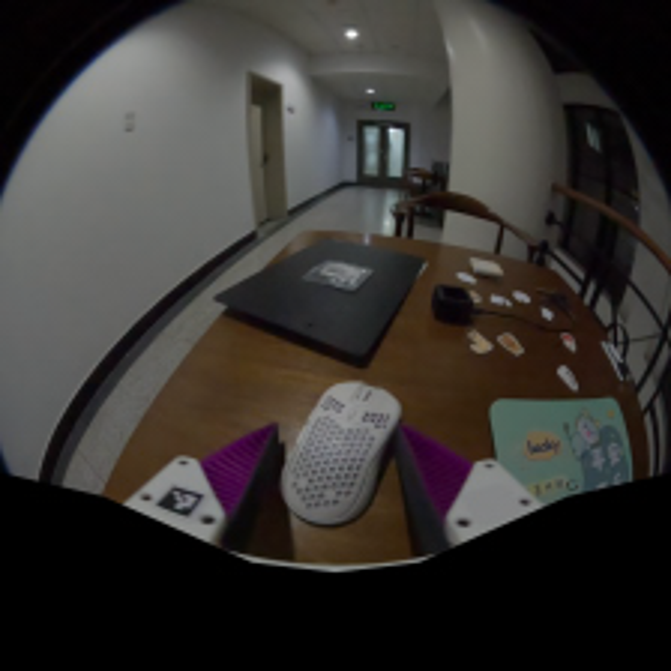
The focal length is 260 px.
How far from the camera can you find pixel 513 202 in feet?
3.445

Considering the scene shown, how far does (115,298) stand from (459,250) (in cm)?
173.4

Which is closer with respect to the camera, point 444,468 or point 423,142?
point 444,468

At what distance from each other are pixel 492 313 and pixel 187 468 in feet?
1.309

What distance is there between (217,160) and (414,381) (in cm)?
246.3

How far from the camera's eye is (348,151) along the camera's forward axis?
554.5cm

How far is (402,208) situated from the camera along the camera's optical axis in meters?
0.887

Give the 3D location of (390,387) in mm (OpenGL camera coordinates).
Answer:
(52, -50, -240)

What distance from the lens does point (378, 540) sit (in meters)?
0.131

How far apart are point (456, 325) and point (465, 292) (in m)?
0.048

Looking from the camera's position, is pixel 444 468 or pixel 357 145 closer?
pixel 444 468

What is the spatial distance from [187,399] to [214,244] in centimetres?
229.1

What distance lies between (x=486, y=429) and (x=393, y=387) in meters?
0.098

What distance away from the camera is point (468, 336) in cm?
29.6

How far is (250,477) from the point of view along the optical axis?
3.87 inches

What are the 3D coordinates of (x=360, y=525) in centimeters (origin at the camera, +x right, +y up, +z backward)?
(1.7, -12.9, -14.1)

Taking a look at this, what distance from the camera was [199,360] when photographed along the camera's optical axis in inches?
10.45

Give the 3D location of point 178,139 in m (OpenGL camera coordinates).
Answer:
(-1.148, 1.421, -1.198)

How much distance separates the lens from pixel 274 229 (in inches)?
124.03

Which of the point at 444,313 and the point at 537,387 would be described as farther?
the point at 444,313

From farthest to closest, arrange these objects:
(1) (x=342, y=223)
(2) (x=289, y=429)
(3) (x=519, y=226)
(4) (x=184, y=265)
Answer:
1. (1) (x=342, y=223)
2. (4) (x=184, y=265)
3. (3) (x=519, y=226)
4. (2) (x=289, y=429)

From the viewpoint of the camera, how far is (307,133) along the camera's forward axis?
3.410 meters

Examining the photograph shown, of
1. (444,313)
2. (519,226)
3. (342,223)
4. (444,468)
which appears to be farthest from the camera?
(342,223)
